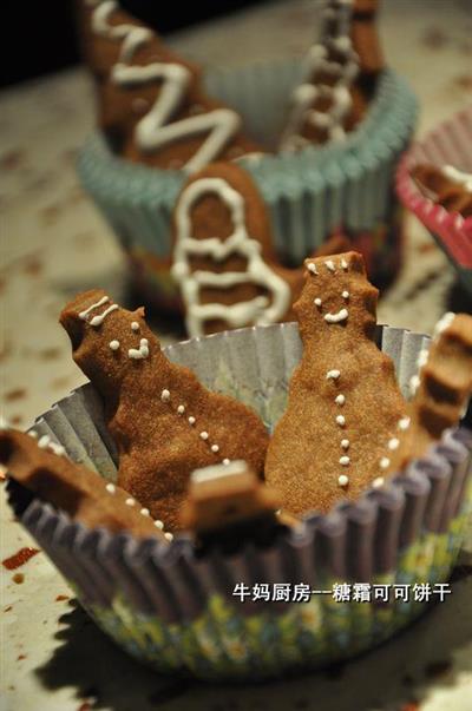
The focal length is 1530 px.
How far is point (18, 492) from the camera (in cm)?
24.1
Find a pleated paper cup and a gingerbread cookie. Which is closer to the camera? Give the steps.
Pleated paper cup: pixel (279, 178), depth ≈ 32.3 cm
Gingerbread cookie: pixel (334, 392), depth ≈ 25.4 cm
Compare the depths: 25.4 < 32.3
Closer: gingerbread cookie
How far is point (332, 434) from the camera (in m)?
0.253
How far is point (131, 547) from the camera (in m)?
0.228
